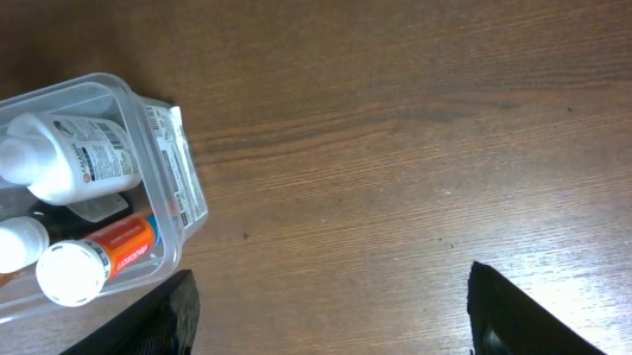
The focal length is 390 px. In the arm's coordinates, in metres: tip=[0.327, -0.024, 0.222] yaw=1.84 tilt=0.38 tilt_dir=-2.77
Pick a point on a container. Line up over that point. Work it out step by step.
Container: pixel (95, 96)
Where the gripper would land: (330, 178)
Gap right in the image: about -0.146 m
Gap up in the image: about 0.061 m
Image right, in the arm's axes = (cos(yaw), sin(yaw)) = (cos(1.84), sin(1.84)) = (-0.266, 0.964)
Image up, in the arm's axes = (-sin(yaw), cos(yaw)) = (-0.964, -0.266)
Move = gap right * image right + gap up * image up = -0.146 * (-0.266, 0.964) + 0.061 * (-0.964, -0.266) = (-0.020, -0.157) m
New position = tip + move = (0.327, -0.024) + (-0.020, -0.157) = (0.307, -0.181) m
Distance to move = sqrt((-0.020)^2 + (-0.157)^2) = 0.158 m
Lined up already (within 0.02 m)? 0.158 >= 0.02, so no
